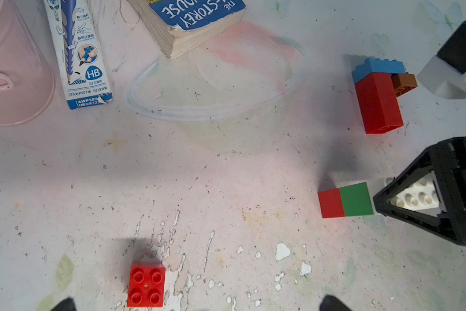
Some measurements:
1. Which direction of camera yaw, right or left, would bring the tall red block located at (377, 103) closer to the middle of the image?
right
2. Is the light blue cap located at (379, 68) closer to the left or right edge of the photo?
right
